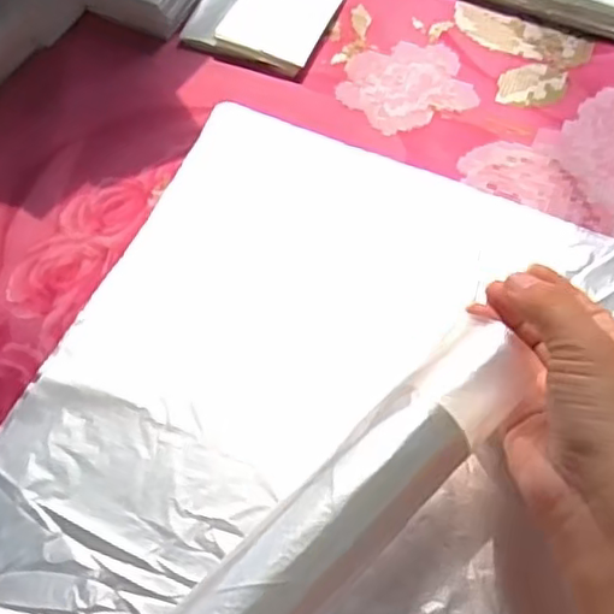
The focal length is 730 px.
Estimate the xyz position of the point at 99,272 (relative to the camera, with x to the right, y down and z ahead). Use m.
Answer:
(-0.113, -0.019, 0.396)

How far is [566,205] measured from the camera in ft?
1.382

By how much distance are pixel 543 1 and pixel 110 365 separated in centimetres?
36.5

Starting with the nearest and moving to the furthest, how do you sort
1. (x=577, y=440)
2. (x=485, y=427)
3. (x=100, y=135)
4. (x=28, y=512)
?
(x=577, y=440)
(x=485, y=427)
(x=28, y=512)
(x=100, y=135)

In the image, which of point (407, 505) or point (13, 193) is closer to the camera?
point (407, 505)

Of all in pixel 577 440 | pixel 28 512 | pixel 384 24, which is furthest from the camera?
pixel 384 24

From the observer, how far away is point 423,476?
0.944 feet

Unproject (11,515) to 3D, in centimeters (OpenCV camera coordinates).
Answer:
(-13.4, 9.4, 32.9)

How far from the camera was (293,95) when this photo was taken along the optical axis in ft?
1.510

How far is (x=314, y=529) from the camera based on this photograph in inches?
10.59

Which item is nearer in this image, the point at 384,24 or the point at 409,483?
the point at 409,483

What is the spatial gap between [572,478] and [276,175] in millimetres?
239

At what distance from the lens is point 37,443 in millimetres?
347

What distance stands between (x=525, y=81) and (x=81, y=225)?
0.945 feet

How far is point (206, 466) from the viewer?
34.5 cm

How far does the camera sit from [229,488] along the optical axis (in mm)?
340

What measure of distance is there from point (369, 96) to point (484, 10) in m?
0.113

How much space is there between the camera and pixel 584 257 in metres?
0.402

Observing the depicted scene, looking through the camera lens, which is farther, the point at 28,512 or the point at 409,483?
the point at 28,512

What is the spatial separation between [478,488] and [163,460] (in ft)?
0.484

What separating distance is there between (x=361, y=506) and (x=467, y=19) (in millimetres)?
354

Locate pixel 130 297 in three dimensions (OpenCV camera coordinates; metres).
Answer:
(-0.094, -0.005, 0.388)

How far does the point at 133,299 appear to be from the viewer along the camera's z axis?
38.8cm
